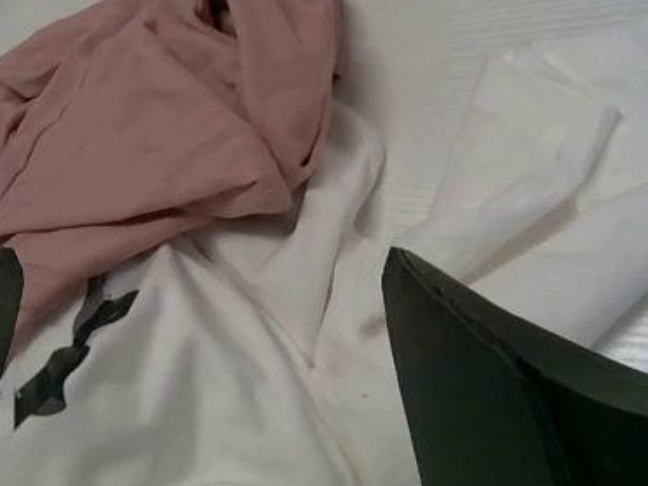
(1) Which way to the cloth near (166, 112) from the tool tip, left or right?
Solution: left
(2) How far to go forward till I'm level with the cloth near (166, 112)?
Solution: 16.9 centimeters
